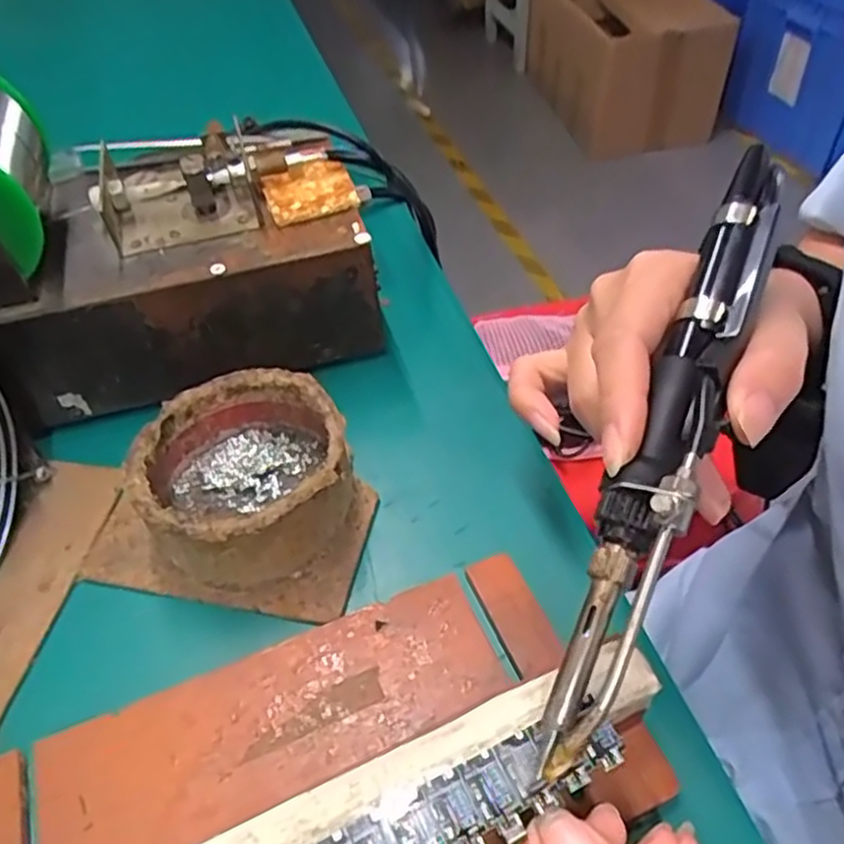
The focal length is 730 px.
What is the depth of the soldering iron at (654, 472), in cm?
21.1
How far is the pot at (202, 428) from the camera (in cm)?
29.6
